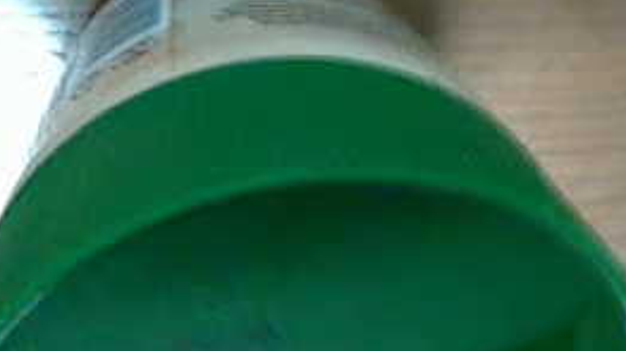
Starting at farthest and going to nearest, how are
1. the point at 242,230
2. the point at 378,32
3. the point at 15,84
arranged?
the point at 15,84 > the point at 378,32 > the point at 242,230

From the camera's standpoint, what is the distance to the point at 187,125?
0.228 ft

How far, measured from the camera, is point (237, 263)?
0.06m

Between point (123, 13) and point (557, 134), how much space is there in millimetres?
89

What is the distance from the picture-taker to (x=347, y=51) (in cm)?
8.3

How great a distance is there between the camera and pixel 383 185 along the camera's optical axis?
62 mm

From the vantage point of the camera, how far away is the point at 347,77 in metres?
0.08

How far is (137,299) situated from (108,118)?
2.2cm

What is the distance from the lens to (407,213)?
0.209 feet

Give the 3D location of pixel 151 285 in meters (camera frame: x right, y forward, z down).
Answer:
(-0.013, 0.063, 0.009)

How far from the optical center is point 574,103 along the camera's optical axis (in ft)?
0.50

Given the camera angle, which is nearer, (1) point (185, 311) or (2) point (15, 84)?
(1) point (185, 311)

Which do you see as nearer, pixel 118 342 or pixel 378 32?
pixel 118 342

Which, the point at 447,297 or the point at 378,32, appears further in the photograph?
the point at 378,32

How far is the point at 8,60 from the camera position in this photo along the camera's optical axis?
13.0 centimetres

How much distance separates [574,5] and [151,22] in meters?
0.08

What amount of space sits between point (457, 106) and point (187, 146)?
29 mm

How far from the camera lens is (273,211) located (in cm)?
6.2

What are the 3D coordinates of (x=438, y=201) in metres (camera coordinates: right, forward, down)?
(0.010, 0.064, 0.002)

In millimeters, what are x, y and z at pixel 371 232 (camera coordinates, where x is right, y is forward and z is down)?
(5, 64, 5)

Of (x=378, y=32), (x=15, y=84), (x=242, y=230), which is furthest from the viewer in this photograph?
(x=15, y=84)

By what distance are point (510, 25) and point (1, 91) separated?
0.302 ft
